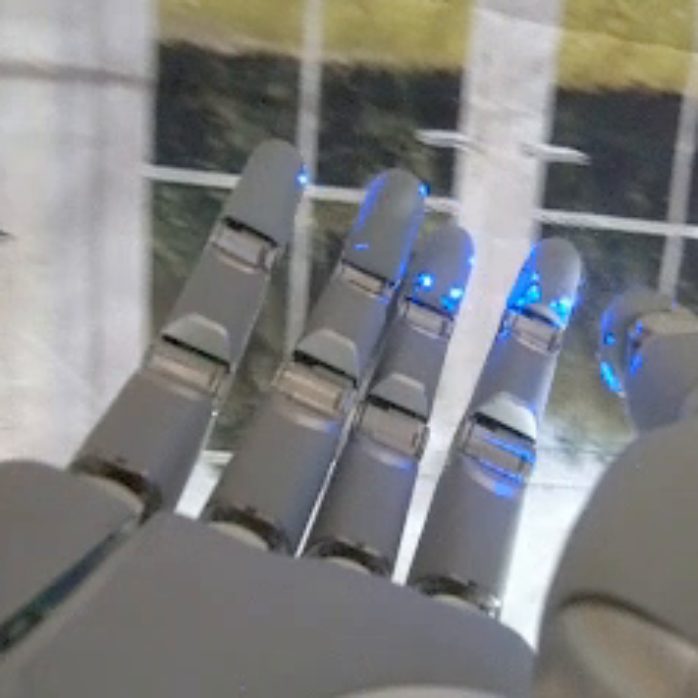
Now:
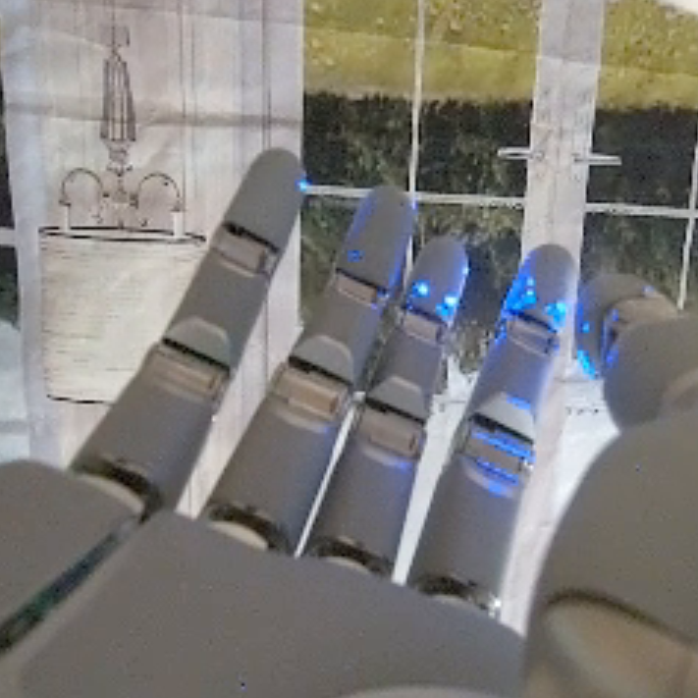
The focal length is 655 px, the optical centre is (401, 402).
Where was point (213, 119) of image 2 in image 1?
[22, 68]
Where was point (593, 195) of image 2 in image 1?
[548, 200]
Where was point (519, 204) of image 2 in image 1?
[449, 208]
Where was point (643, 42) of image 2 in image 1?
[615, 2]
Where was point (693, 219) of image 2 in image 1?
[678, 237]
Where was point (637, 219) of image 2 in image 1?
[605, 234]
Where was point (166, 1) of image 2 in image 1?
out of view
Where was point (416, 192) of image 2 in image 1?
[310, 185]
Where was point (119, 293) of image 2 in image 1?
out of view
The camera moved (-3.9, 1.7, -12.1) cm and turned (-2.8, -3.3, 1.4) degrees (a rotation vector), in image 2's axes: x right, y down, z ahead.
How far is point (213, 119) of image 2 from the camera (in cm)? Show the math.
In image 1: (22, 68)
Lens distortion: small, but non-square pixels can throw off triangulation
Depth by eye ≈ 42.9 cm
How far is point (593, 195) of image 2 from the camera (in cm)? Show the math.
In image 1: (548, 200)
Lens distortion: small, but non-square pixels can throw off triangulation
Depth by eye ≈ 44.6 cm
